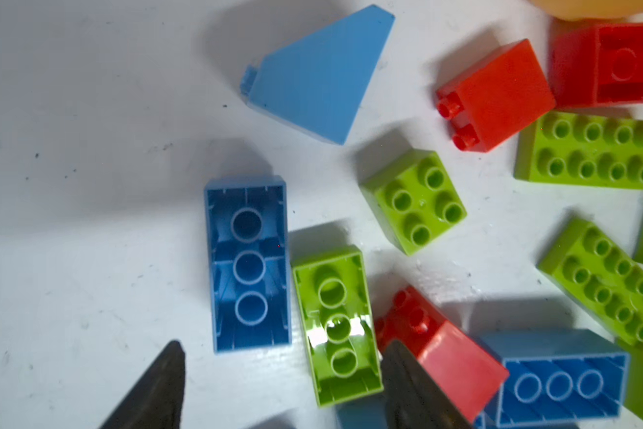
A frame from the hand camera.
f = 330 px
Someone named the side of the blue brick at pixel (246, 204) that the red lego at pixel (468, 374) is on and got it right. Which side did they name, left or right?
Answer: right
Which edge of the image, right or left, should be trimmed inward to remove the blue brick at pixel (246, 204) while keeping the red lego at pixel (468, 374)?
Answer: left
